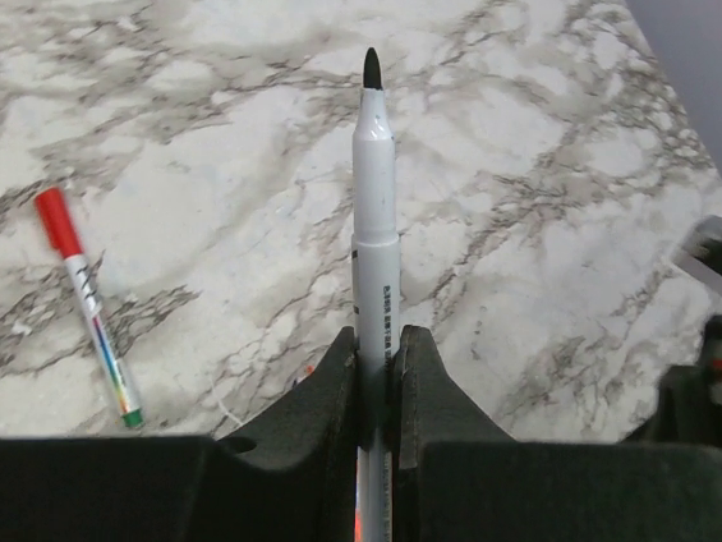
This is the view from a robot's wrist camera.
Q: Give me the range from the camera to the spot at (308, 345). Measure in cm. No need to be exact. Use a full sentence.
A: The camera sees the spot at (308, 345) at a depth of 37 cm.
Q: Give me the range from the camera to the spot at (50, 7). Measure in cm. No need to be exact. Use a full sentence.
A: The camera sees the spot at (50, 7) at a depth of 36 cm.
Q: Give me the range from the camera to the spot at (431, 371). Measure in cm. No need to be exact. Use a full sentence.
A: The camera sees the spot at (431, 371) at a depth of 11 cm.
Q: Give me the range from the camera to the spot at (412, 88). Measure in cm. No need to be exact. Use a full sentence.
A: The camera sees the spot at (412, 88) at a depth of 45 cm.
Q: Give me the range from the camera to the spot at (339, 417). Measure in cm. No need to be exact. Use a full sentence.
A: The camera sees the spot at (339, 417) at a depth of 9 cm.
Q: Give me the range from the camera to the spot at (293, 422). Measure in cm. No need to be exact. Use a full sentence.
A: The camera sees the spot at (293, 422) at a depth of 8 cm.
